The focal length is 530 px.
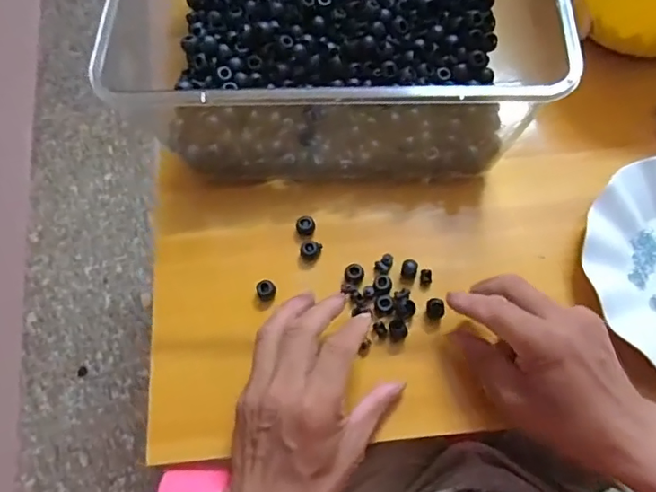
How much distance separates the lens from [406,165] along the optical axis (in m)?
0.418

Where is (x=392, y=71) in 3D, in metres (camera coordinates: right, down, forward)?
(0.056, -0.151, 0.459)

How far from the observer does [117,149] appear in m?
1.084

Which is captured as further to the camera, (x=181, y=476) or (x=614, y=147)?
(x=614, y=147)

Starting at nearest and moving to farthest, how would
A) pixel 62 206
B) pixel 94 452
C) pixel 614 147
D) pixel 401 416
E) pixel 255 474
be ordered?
1. pixel 255 474
2. pixel 401 416
3. pixel 614 147
4. pixel 94 452
5. pixel 62 206

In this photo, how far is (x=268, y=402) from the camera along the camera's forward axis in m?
0.323

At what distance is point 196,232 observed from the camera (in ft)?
1.402

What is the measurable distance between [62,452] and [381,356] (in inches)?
27.87

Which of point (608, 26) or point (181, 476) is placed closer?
point (181, 476)

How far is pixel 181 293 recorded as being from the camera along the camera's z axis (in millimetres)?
415

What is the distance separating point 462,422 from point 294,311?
0.466 ft

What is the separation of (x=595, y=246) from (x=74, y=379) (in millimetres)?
847

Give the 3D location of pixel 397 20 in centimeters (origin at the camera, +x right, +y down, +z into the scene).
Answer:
(6.0, -19.7, 46.4)

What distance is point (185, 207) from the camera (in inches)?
16.86

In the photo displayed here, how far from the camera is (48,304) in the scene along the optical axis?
3.167 ft

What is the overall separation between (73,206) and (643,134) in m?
0.960

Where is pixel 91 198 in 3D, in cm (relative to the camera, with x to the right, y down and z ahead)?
(-46.0, -9.2, 104.9)

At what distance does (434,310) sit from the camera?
1.329 feet

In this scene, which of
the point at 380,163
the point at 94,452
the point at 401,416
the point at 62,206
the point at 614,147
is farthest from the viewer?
the point at 62,206

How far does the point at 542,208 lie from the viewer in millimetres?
461

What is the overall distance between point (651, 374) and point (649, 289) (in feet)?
0.237

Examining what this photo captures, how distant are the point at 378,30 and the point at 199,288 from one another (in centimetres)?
26.7

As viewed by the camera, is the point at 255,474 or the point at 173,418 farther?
the point at 173,418
